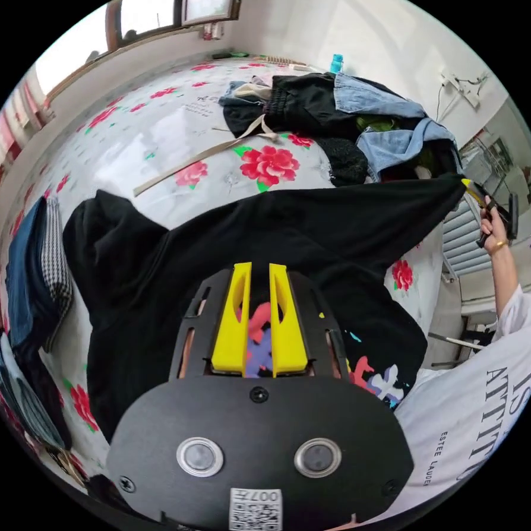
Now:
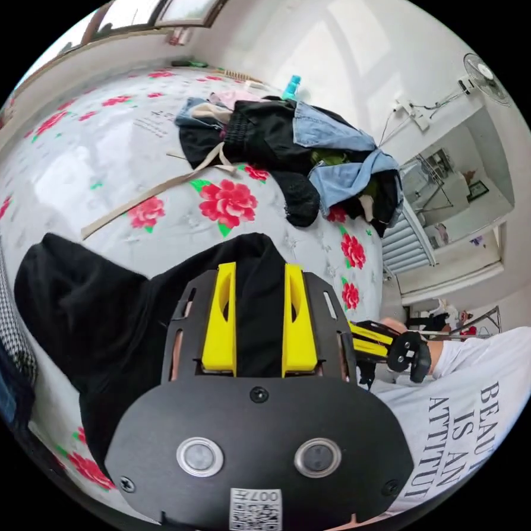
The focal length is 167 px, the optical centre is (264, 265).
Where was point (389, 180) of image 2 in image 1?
[445, 151]
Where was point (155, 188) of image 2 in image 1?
[200, 154]
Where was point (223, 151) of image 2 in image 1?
[265, 122]
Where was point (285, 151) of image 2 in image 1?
[328, 117]
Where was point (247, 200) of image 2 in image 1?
[289, 163]
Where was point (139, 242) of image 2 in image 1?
[182, 196]
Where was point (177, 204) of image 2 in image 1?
[219, 166]
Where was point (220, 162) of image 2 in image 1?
[262, 131]
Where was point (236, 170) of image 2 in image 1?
[278, 138]
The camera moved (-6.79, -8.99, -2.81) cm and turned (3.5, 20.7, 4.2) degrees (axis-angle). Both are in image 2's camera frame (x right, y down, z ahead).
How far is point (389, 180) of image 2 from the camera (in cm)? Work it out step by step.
In image 1: (445, 151)
Lens distortion: too large to triangulate
Estimated depth ≈ 72.8 cm
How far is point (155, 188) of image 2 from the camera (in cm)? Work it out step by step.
In image 1: (200, 154)
Lens distortion: too large to triangulate
Estimated depth ≈ 39.5 cm
